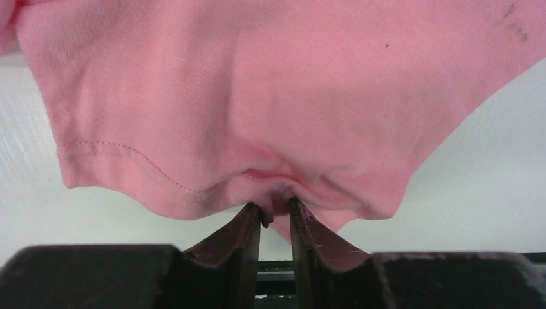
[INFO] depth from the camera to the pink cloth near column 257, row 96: 11.8cm
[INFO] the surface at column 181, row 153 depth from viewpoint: 12.4cm
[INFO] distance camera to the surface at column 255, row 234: 10.7cm
